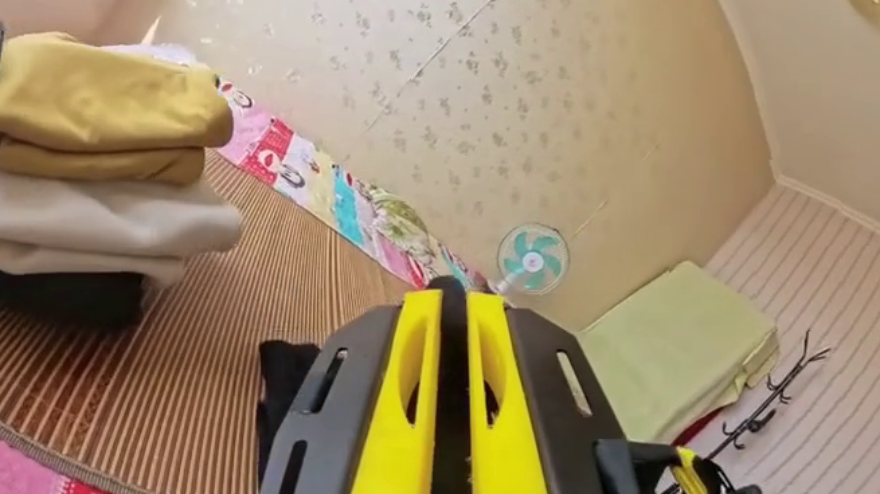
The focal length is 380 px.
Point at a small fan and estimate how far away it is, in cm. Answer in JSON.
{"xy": [532, 259], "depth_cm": 194.2}
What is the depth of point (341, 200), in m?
1.353
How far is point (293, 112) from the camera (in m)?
1.469
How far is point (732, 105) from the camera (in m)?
2.032
